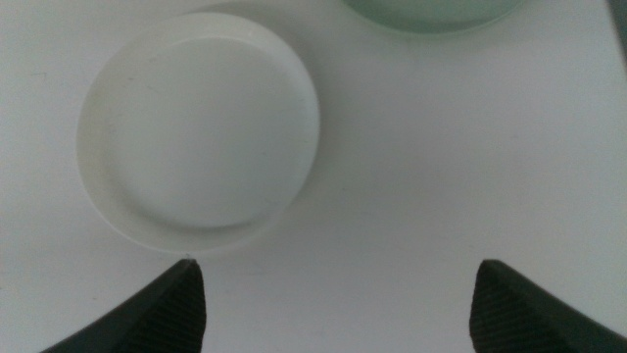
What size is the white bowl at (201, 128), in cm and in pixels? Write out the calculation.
Real size ≈ 19.5 cm
Edges: (123, 235), (273, 32)
Size in pixels = √((273 − 123)² + (235 − 32)²) = 252 px
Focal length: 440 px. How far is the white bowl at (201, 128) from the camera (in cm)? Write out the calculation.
Depth = focal length × real size / size in pixels = 440 × 19.5 / 252 = 34.0 cm
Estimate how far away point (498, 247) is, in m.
0.301
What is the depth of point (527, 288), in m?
0.098
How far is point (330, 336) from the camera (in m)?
0.298
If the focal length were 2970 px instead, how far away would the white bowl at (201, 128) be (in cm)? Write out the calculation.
Depth = focal length × real size / size in pixels = 2970 × 19.5 / 252 = 229.8 cm
